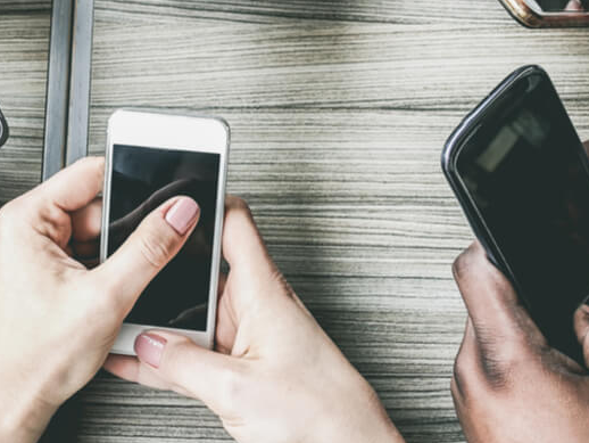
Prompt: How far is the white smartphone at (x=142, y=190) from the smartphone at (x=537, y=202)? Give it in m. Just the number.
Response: 0.193

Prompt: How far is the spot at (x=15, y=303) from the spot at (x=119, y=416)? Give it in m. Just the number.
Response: 0.076

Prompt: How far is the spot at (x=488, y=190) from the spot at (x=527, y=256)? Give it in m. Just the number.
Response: 0.037

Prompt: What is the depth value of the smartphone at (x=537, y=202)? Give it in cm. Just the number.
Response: 46.2

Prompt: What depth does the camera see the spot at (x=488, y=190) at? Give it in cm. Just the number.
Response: 45.3

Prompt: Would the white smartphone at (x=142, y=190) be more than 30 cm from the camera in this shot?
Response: yes

